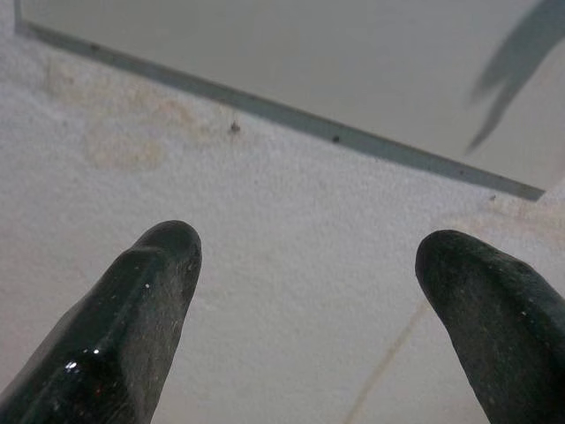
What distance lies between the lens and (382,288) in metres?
0.255

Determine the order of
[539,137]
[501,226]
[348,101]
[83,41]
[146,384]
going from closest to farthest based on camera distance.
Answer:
1. [146,384]
2. [83,41]
3. [348,101]
4. [539,137]
5. [501,226]

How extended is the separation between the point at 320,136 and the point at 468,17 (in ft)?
0.275

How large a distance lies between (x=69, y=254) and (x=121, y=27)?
125mm

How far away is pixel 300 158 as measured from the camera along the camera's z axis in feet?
0.620

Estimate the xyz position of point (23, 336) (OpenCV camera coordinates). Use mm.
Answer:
(-165, 79, 226)

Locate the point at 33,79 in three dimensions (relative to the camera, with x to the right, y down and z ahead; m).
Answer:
(-0.106, -0.055, 0.151)

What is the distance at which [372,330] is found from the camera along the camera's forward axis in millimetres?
279

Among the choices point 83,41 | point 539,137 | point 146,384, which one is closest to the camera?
point 146,384

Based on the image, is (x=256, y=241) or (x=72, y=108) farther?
(x=256, y=241)

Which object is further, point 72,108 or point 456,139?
point 456,139

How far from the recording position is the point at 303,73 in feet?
0.535

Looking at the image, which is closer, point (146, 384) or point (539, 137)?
point (146, 384)

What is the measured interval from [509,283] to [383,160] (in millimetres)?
135

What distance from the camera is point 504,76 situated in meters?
0.179

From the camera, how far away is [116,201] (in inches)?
7.33

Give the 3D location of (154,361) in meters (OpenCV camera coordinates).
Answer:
(-0.026, 0.030, 0.071)

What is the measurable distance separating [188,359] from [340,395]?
14.5 cm

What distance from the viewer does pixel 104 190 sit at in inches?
7.17

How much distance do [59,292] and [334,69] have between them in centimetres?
19.9

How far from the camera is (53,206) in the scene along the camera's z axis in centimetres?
18.2

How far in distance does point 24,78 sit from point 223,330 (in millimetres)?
185

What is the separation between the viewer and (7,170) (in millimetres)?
169
